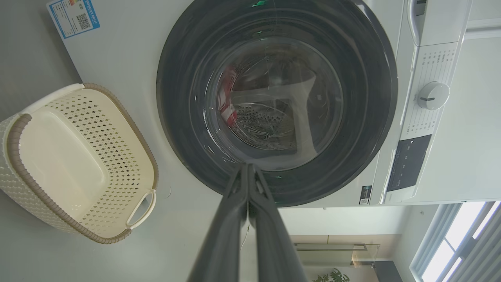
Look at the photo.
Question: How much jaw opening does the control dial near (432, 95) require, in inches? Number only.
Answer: 1.9

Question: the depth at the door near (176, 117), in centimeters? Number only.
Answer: 37.9

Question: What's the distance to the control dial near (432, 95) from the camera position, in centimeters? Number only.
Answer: 32.5

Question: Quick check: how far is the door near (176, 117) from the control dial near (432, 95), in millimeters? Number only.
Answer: 477

